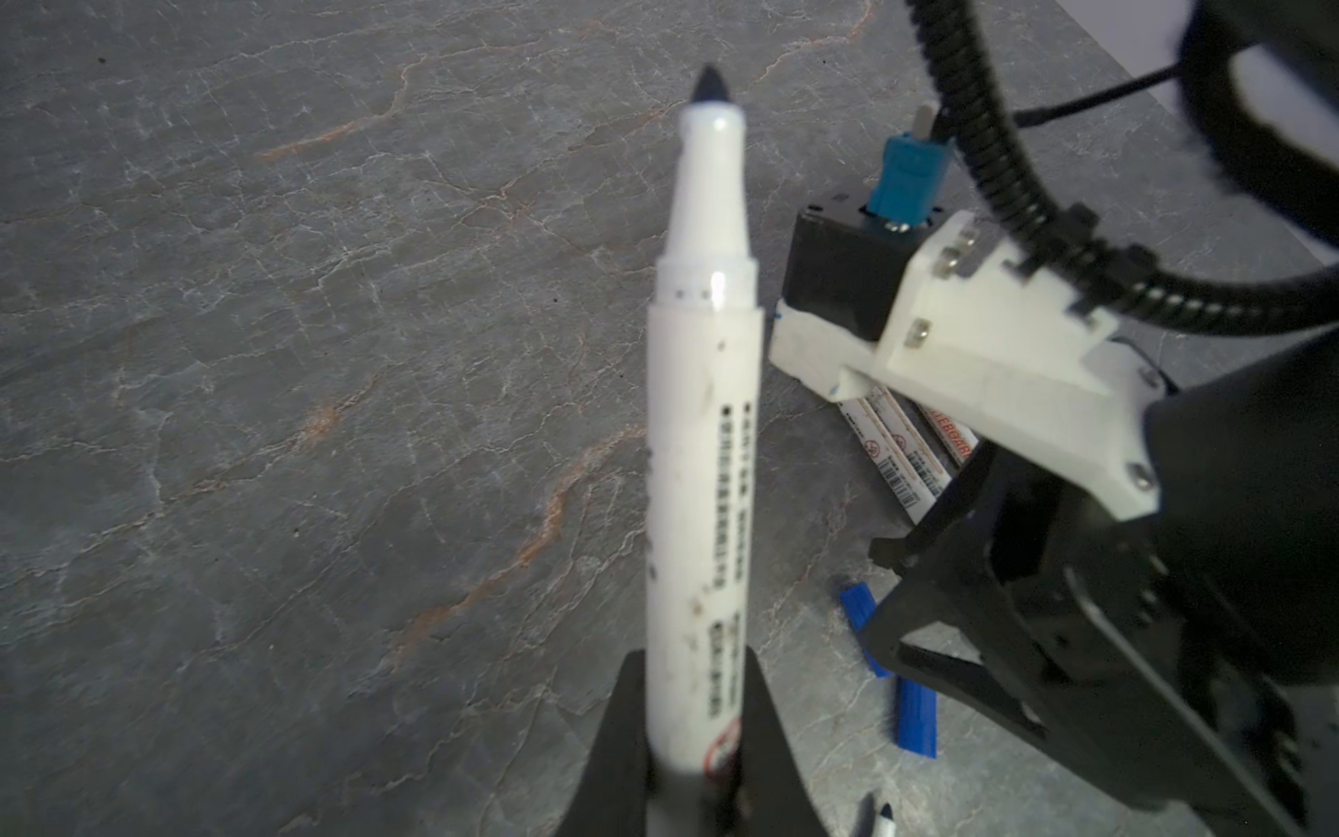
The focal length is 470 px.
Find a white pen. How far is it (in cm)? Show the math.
Pixel: (704, 315)
Opposite edges: (649, 450), (754, 454)
Apparent size = √((754 - 649)² + (454 - 450)²) = 105 px
True size ≈ 1.1 cm
Distance = focal length · true size / apparent size = 470 · 1.1 / 105 = 4.9 cm
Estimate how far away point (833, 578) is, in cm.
21.7
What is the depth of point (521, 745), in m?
0.178
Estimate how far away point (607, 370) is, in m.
0.243
